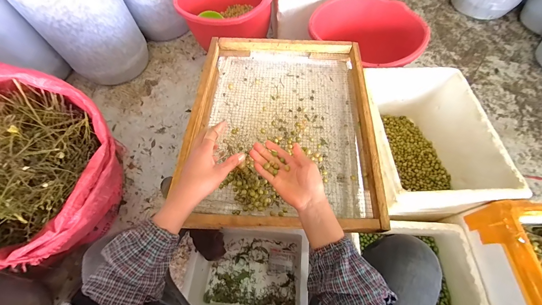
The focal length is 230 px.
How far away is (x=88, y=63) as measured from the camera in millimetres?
1053

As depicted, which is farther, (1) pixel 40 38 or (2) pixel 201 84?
(1) pixel 40 38

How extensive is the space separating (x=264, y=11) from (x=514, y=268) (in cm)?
122.6

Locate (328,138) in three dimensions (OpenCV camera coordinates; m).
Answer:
(0.168, -0.040, 0.660)

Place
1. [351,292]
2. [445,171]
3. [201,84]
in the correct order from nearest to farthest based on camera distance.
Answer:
1. [351,292]
2. [201,84]
3. [445,171]

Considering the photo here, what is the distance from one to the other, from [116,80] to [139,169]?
54.9 cm

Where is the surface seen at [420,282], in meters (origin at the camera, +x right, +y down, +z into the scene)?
(0.246, 0.214, 0.374)

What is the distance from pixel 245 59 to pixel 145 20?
2.663 ft

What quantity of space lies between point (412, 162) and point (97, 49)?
57.03 inches

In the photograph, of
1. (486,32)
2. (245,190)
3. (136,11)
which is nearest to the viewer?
(245,190)

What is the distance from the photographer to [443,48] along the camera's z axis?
4.326ft

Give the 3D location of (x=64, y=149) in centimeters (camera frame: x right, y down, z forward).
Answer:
(-45.8, -0.7, 50.6)

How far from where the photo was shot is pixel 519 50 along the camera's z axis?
4.308ft

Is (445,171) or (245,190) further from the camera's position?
(445,171)

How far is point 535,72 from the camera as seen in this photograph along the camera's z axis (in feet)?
4.03

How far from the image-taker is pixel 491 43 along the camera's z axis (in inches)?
52.60

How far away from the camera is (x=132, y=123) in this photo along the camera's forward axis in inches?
44.24

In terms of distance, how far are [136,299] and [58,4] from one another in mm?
1087

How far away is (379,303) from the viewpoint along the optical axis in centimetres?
31.5

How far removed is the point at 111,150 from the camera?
541 mm

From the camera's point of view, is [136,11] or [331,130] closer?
[331,130]

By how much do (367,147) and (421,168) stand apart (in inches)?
19.45

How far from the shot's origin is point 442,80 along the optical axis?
0.84 metres
